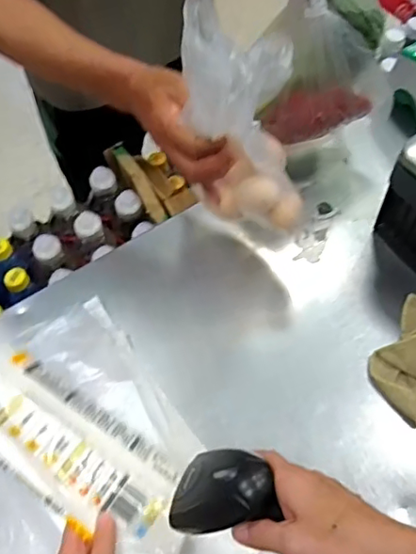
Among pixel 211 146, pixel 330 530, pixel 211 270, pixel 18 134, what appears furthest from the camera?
pixel 18 134

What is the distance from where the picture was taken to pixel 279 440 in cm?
67.0

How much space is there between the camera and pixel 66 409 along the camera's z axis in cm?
55.4

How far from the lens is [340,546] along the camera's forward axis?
1.143ft

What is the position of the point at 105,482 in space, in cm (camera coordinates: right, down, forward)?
(-9.6, 19.2, 52.3)

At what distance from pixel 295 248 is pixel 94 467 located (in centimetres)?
39.4

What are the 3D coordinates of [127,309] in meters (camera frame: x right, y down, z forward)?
(-0.107, 0.044, 0.745)

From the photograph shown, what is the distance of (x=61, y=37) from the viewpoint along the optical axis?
64.0 cm

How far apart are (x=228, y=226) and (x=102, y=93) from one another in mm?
266

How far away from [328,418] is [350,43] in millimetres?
454

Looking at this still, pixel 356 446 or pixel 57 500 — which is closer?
pixel 57 500

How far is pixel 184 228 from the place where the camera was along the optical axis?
82.5 cm

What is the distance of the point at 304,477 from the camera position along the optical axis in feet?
1.302

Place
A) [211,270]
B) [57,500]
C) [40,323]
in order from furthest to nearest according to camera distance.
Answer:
[211,270]
[40,323]
[57,500]

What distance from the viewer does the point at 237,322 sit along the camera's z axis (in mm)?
752

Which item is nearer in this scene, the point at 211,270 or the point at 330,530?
the point at 330,530

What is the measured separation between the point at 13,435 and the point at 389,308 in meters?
0.473

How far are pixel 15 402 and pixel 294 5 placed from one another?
20.44 inches

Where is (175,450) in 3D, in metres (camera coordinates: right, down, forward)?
(-0.037, 0.197, 0.633)

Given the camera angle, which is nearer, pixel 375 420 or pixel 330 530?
pixel 330 530

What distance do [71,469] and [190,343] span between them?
25.8 centimetres

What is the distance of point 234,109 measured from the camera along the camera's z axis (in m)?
0.526

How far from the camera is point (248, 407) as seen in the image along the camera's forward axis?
2.288 ft
